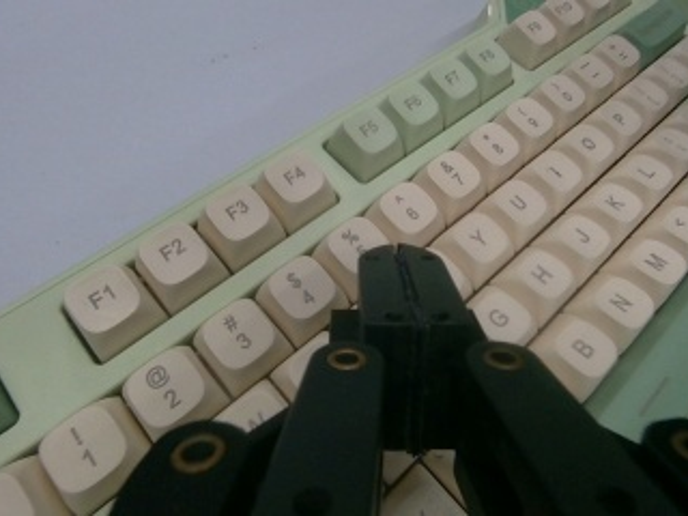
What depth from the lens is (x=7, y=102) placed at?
19.7 cm

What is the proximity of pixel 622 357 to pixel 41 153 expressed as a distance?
21.2 cm

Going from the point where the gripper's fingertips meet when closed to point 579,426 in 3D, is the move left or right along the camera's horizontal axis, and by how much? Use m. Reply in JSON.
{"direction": "right", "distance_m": 0.017}

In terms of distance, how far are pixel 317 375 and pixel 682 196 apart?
0.14 meters

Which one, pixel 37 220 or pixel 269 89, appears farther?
pixel 269 89

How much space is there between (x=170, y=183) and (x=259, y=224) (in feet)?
0.23

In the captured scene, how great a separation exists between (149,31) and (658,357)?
0.25m

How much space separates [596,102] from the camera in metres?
0.16

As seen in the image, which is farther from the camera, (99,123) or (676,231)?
(99,123)

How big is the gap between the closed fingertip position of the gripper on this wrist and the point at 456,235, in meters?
0.03

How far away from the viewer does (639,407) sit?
0.11 meters

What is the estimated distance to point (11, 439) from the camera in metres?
0.10

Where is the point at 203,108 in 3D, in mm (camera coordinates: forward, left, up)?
(198, 60, 64)

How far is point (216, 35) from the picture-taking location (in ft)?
0.74

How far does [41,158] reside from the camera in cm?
18.1

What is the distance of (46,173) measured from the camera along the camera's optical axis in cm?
17.7

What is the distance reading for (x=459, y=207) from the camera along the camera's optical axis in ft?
0.44

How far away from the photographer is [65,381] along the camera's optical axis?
0.11 metres

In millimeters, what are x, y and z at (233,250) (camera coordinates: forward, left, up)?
(121, 29, 2)

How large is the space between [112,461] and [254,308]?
0.04 m

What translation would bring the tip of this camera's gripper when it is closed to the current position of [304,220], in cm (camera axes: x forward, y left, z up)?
(1.8, 2.1, 1.8)

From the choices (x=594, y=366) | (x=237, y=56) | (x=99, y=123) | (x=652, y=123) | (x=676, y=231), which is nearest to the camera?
(x=594, y=366)

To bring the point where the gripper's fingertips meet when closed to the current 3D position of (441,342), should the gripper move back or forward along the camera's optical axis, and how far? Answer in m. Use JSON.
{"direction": "back", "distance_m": 0.039}

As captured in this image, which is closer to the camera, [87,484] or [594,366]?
[87,484]

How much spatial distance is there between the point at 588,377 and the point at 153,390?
100 millimetres

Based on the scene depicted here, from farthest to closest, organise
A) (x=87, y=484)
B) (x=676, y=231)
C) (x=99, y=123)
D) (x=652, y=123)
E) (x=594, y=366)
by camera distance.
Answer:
(x=99, y=123) → (x=652, y=123) → (x=676, y=231) → (x=594, y=366) → (x=87, y=484)

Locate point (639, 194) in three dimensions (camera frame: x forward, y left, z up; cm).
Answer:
(14.2, -9.1, 1.9)
